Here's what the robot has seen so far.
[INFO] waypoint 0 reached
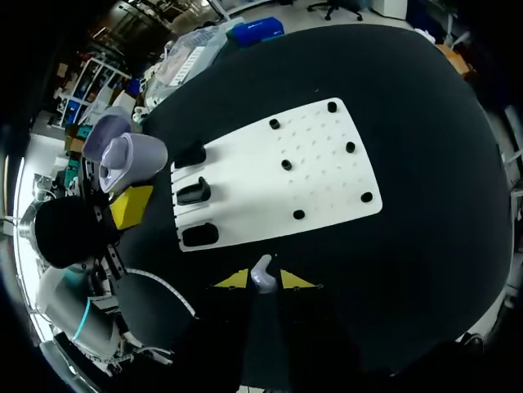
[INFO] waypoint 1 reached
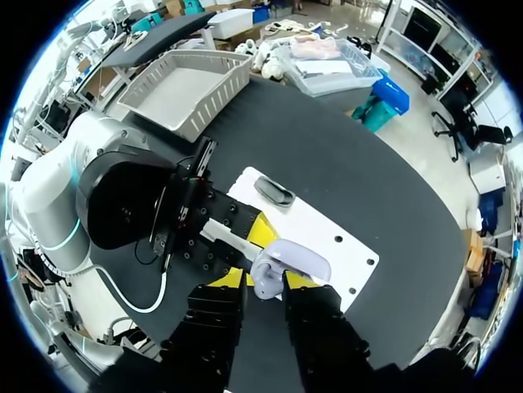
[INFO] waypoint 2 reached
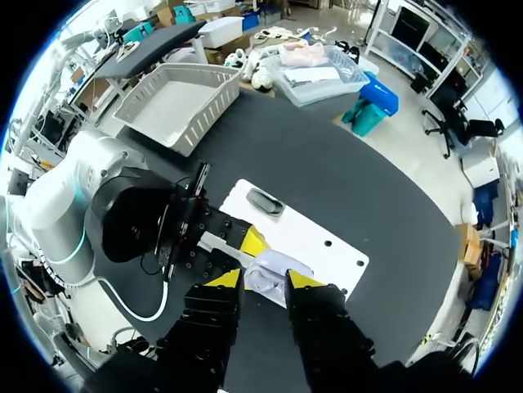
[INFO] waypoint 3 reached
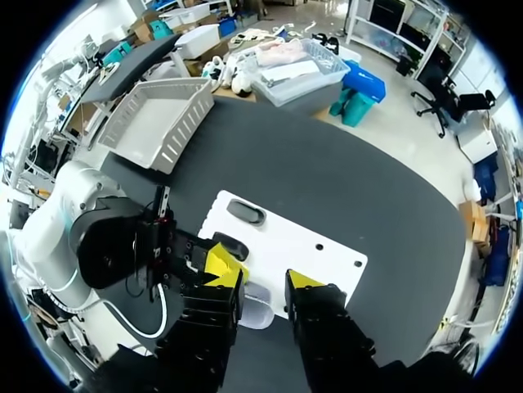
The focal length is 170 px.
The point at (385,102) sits 1214mm from the camera.
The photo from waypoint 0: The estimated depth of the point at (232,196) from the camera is 227mm.
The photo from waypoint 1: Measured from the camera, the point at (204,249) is 134mm away.
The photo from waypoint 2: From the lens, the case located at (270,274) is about 127mm away.
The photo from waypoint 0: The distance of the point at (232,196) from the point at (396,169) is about 218mm.
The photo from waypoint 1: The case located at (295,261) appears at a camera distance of 104mm.
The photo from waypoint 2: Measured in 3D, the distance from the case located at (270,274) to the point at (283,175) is 234mm.
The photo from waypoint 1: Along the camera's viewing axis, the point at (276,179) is 303mm out.
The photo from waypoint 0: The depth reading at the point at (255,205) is 215mm.
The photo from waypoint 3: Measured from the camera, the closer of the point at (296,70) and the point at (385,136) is the point at (296,70).
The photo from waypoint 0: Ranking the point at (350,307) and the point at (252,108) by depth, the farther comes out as the point at (252,108).
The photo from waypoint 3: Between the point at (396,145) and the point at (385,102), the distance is 554mm.
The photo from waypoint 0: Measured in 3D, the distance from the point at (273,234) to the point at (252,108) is 189mm.
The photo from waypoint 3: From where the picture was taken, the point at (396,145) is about 1105mm away.
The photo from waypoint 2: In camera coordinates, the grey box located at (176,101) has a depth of 393mm.
